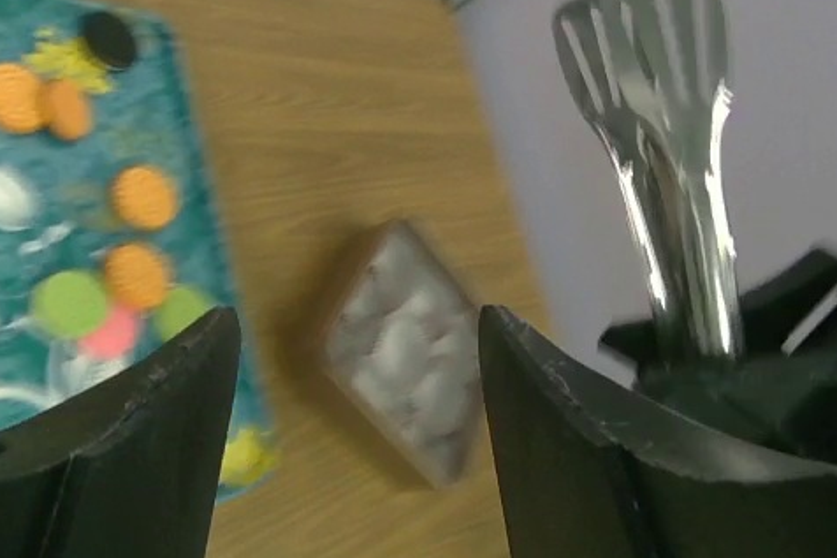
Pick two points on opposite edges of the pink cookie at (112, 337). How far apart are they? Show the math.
True size ≈ 3.9 cm
Edges: (93, 356), (136, 315)
Apparent size = √((136 - 93)² + (356 - 315)²) = 59 px
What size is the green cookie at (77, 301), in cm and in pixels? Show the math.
True size ≈ 4.3 cm
Edges: (35, 319), (102, 291)
Apparent size = √((102 - 35)² + (319 - 291)²) = 73 px
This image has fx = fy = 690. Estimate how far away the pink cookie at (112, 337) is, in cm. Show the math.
Distance = focal length × true size / apparent size = 690 × 3.9 / 59 = 45.6 cm
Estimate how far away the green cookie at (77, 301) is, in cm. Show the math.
Distance = focal length × true size / apparent size = 690 × 4.3 / 73 = 40.6 cm
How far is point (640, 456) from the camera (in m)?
0.069
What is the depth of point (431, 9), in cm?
92.6
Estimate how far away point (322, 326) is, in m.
0.534
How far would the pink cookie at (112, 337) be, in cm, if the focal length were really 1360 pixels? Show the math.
Distance = focal length × true size / apparent size = 1360 × 3.9 / 59 = 89.9 cm
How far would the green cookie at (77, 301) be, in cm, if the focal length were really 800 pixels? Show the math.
Distance = focal length × true size / apparent size = 800 × 4.3 / 73 = 47.1 cm
